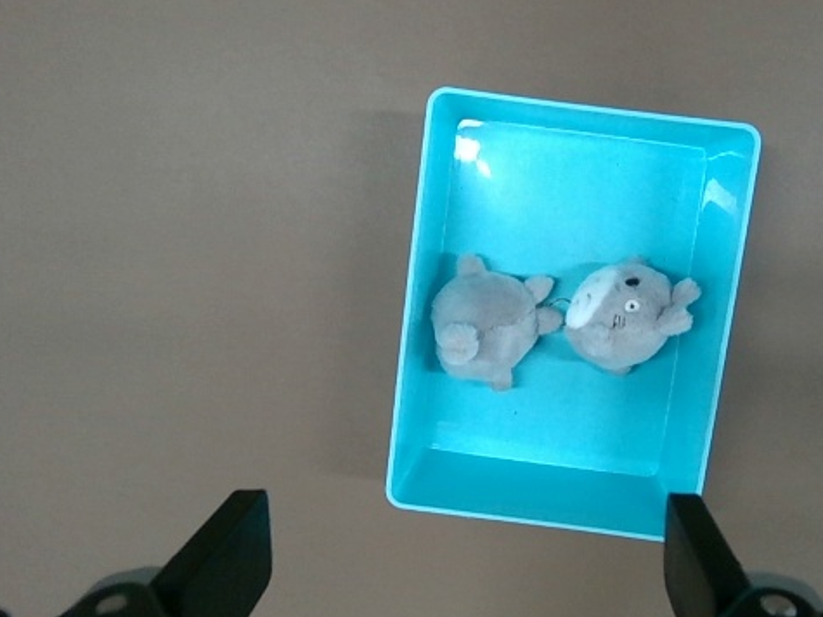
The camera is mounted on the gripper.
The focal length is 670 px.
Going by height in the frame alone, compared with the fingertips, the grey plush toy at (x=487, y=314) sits higher.
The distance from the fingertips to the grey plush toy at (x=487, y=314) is 375 mm.
